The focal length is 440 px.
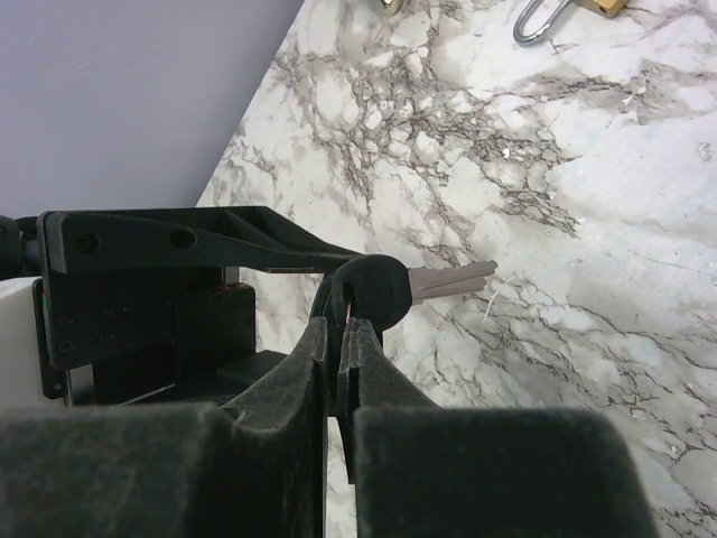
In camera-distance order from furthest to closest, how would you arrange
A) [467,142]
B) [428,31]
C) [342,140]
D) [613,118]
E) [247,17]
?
[247,17], [342,140], [428,31], [467,142], [613,118]

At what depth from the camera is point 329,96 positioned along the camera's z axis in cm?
53.4

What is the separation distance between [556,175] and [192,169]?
2.029ft

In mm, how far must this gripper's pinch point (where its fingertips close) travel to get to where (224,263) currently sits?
61

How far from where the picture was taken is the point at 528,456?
0.03 metres

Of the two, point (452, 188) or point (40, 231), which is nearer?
point (40, 231)

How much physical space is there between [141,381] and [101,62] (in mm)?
580

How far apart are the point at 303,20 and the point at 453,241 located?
1.482ft

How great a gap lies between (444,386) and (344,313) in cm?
20.5

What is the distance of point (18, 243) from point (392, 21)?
1.397 ft

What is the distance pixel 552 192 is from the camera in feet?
1.02

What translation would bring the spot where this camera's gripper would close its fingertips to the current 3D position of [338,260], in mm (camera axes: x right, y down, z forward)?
(-2, -23, 38)

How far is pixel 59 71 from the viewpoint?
584 mm

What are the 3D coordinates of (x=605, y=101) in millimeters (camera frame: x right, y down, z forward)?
(168, -116, 299)

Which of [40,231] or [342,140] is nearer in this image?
[40,231]

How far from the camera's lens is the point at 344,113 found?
506 mm

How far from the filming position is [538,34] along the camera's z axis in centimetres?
34.1

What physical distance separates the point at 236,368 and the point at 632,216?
9.89 inches

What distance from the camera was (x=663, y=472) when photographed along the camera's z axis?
23.5 centimetres

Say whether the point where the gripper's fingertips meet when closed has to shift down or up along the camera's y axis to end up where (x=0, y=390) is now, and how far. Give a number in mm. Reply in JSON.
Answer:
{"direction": "down", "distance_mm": 26}

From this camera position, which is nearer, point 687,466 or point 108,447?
point 108,447

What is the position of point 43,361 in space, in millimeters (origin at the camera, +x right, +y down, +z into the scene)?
(-124, 35, 171)

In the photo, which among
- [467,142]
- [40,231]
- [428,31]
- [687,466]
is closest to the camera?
[40,231]

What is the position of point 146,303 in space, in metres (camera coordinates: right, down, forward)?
(-0.094, 0.014, 0.192)

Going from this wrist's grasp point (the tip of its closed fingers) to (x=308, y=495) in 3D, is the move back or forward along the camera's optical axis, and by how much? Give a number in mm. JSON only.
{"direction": "back", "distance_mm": 90}

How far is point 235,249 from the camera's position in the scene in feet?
0.59

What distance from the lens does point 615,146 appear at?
289 mm
